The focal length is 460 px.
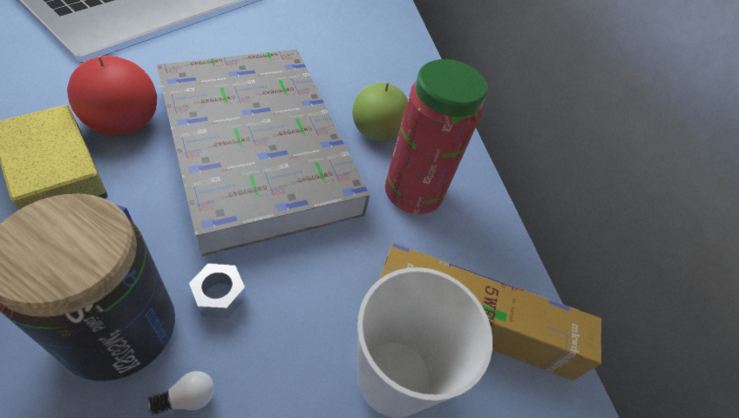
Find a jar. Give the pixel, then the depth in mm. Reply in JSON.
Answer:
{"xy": [434, 134], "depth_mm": 383}

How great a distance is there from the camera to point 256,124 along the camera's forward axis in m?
0.473

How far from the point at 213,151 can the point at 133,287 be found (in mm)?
193

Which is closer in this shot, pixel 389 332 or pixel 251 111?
pixel 389 332

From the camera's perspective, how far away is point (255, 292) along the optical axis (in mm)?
400

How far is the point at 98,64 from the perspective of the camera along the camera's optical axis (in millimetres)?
436

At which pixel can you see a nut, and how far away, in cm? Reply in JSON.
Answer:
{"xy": [213, 279], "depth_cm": 39.1}

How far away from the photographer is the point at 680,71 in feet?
1.689

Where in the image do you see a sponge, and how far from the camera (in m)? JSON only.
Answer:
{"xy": [46, 158], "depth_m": 0.409}

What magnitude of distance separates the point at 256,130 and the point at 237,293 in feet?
0.581

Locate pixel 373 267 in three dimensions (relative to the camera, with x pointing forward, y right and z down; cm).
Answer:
(43.2, 0.4, 5.6)

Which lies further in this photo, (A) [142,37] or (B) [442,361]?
(A) [142,37]

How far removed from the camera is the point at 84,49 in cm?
53.7

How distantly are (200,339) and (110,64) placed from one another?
277 mm

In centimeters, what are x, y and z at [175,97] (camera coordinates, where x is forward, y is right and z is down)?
(47.9, -20.3, -11.6)

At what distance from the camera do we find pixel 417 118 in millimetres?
383

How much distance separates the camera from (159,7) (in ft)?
1.992

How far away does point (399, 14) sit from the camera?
70.8cm

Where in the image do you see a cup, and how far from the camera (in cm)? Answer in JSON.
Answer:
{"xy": [419, 341], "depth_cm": 37.5}

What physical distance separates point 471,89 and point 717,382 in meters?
0.438

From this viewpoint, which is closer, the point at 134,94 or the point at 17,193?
the point at 17,193
